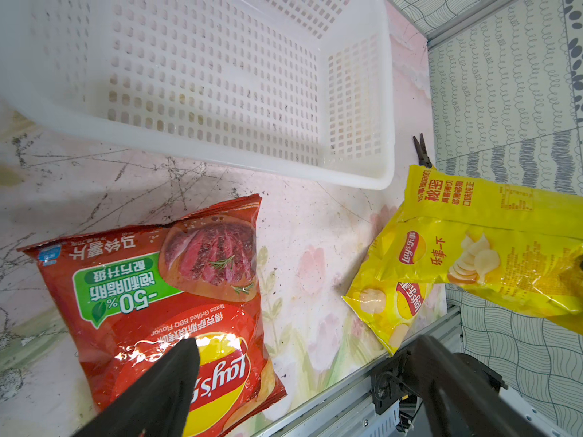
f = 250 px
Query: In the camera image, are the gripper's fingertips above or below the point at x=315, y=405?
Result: above
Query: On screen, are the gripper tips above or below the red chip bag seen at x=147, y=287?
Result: below
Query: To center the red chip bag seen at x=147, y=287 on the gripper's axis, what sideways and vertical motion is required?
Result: 117 millimeters left; 38 millimeters down
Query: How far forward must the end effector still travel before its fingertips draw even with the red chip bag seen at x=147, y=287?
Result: 75 millimeters
